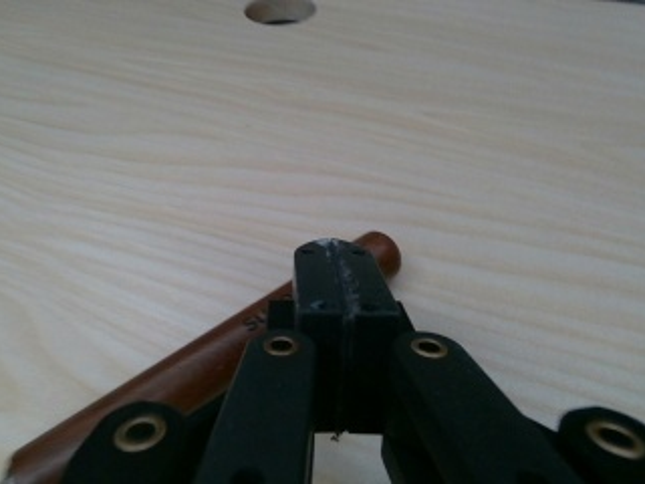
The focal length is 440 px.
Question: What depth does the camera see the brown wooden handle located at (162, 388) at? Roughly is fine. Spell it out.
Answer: ninety-five millimetres

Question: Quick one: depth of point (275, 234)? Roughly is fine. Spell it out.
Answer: one hundred seventy millimetres

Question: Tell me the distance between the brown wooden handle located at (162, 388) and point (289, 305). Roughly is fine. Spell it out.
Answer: thirty-five millimetres

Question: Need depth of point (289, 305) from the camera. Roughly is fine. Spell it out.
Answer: ninety-one millimetres

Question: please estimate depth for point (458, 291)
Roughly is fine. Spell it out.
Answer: one hundred fifty-six millimetres

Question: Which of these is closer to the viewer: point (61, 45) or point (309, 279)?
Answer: point (309, 279)

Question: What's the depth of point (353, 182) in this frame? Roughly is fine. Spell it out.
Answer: one hundred eighty-eight millimetres

